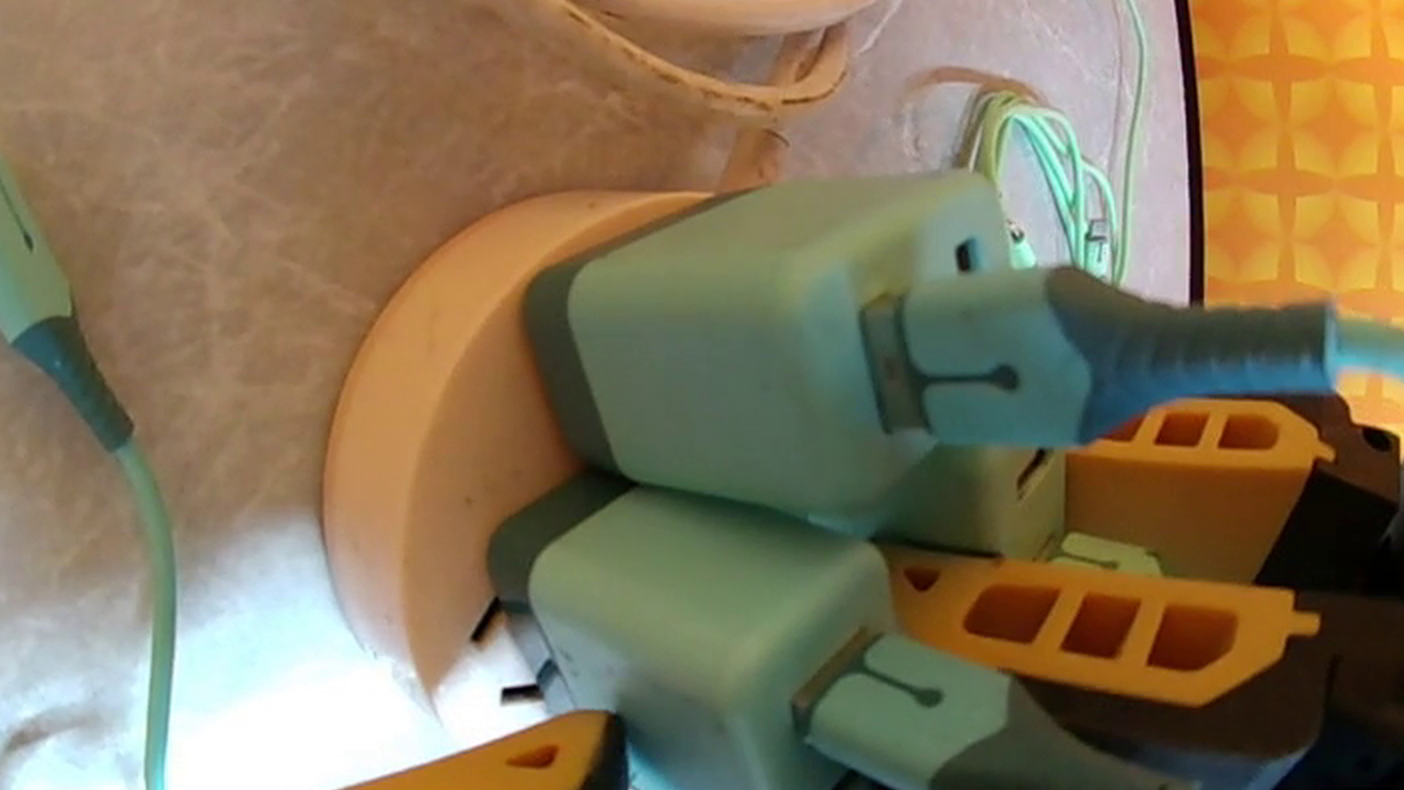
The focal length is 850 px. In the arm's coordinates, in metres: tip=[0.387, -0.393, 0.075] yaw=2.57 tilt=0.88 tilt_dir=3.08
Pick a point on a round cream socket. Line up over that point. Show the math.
Round cream socket: pixel (417, 451)
Where the gripper would land: (754, 723)
Offset right in the image ≈ -0.021 m
Offset up in the image ≈ 0.031 m
Image right, in the arm's axes = (cos(yaw), sin(yaw)) = (cos(2.57), sin(2.57)) = (-0.841, 0.541)
Image up, in the arm's axes = (-sin(yaw), cos(yaw)) = (-0.541, -0.841)
Move = offset right * image right + offset up * image up = -0.021 * (-0.841, 0.541) + 0.031 * (-0.541, -0.841) = (0.001, -0.037) m
New position = tip + move = (0.387, -0.393) + (0.001, -0.037) = (0.388, -0.430) m
Length of the move = sqrt(0.001^2 + (-0.037)^2) = 0.037 m
Lined up before the move (within 0.02 m)? 0.037 >= 0.02, so no
